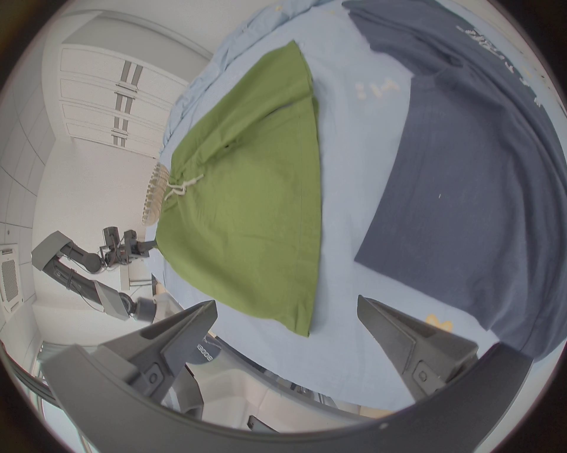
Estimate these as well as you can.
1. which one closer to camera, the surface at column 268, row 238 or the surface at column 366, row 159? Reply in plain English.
the surface at column 366, row 159
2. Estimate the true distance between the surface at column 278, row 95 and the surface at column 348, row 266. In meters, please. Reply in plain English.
About 0.223 metres, straight-line.
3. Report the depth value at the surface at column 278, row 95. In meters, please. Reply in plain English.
The depth is 0.166 metres.
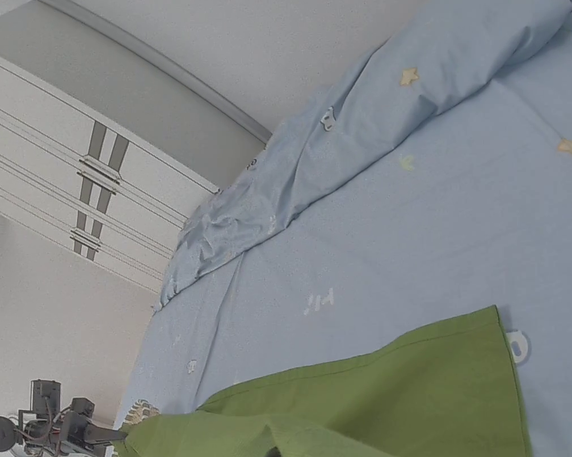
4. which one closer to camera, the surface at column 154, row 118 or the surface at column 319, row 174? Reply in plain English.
the surface at column 319, row 174
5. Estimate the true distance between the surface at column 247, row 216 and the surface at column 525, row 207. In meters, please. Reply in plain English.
About 0.570 metres, straight-line.
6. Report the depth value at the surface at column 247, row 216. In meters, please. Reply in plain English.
The depth is 0.702 metres.
